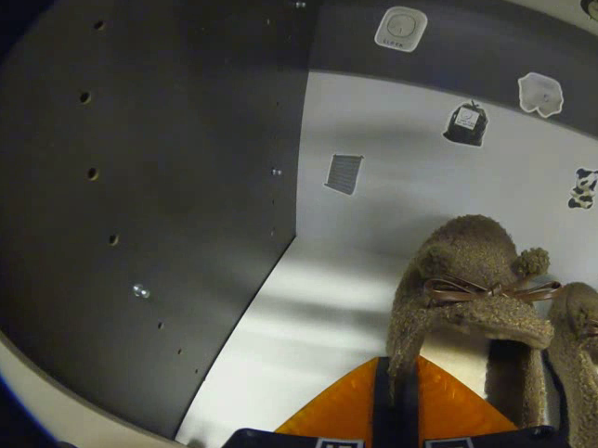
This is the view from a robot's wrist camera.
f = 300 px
- How far from the camera would you say the spot at pixel (531, 118) is (cm)? Answer in a sentence.
- I'd estimate 17.5 centimeters.
- How far from the camera would you say the spot at pixel (494, 130) is (cm)? Answer in a sentence.
- I'd estimate 19.6 centimeters.
- How far from the camera would you say the spot at pixel (432, 83) is (cm)? Answer in a sentence.
- I'd estimate 19.8 centimeters.
